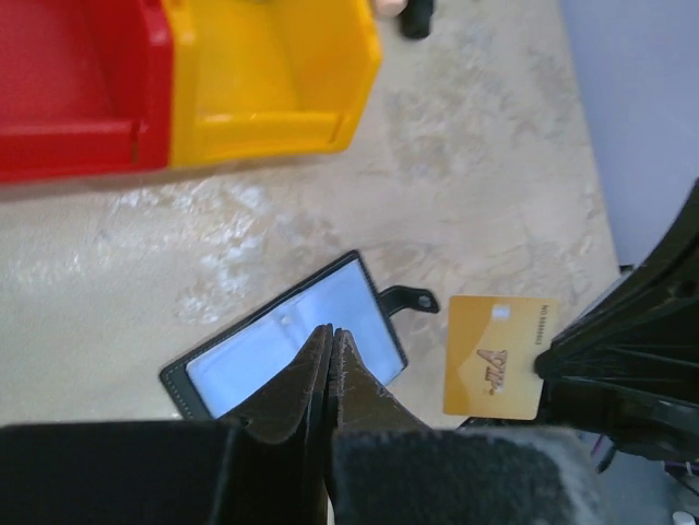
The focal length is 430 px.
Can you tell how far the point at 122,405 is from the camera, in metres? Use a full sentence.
The distance between the lens and the point at 122,405 is 0.218 metres.
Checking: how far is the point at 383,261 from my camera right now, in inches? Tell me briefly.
The point at 383,261 is at a depth of 13.3 inches.
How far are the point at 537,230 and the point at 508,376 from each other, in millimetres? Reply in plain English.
Straight-line distance, the point at 537,230 to the point at 508,376: 300 millimetres.
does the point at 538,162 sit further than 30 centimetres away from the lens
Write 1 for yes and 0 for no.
1
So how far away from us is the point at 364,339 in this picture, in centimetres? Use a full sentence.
From where the picture was taken, the point at 364,339 is about 31.1 centimetres away.
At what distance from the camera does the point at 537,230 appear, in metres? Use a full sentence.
The camera sees the point at 537,230 at a depth of 0.490 metres.
